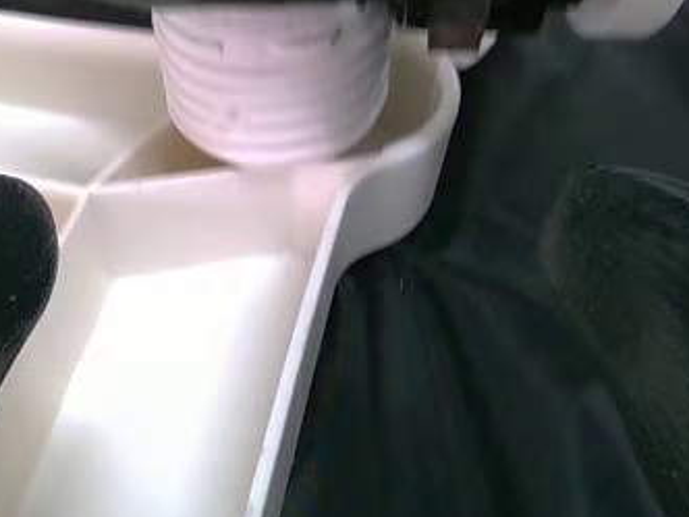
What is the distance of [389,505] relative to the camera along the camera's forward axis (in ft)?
0.462

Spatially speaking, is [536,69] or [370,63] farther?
[536,69]

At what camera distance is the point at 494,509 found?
0.143 meters

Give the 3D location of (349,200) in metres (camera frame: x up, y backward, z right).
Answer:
(0.011, -0.158, 0.001)

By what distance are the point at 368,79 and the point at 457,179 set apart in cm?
3.3

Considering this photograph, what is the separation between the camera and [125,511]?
5.53 inches

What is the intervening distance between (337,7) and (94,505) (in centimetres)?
9.4

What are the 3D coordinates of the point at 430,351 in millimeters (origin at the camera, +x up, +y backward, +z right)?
(-16, -157, 15)

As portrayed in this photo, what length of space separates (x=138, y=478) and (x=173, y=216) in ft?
0.158

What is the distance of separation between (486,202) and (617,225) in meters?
0.088

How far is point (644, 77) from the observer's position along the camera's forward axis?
0.678 feet

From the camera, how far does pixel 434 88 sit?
181 mm

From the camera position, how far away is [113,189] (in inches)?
6.06

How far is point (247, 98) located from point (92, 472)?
72mm

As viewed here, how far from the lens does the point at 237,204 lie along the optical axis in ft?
0.532

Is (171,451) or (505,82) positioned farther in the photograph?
(505,82)

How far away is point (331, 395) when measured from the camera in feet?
0.500

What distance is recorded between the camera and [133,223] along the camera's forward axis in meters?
0.159

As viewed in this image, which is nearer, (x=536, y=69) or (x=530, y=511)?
(x=530, y=511)

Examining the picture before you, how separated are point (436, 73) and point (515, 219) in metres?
0.035

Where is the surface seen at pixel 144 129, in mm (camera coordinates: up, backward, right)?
(30, -190, -46)
